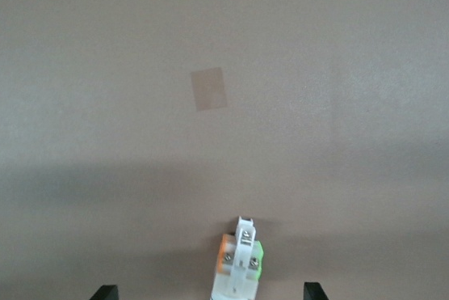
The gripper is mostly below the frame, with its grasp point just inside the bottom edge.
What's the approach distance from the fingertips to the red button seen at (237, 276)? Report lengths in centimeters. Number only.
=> 5.4
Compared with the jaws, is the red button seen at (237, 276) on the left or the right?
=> right
